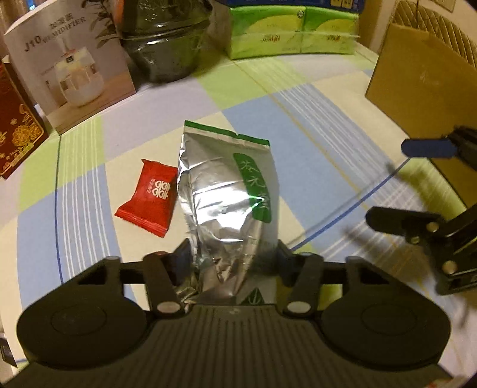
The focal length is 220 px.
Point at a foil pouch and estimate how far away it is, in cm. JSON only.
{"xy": [227, 182], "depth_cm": 14.1}
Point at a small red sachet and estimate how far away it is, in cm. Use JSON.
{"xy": [149, 209], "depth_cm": 16.7}
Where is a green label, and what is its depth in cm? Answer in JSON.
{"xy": [259, 197], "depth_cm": 13.7}
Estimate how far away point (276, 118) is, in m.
0.240
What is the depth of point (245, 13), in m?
0.244
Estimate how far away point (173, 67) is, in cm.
26.1
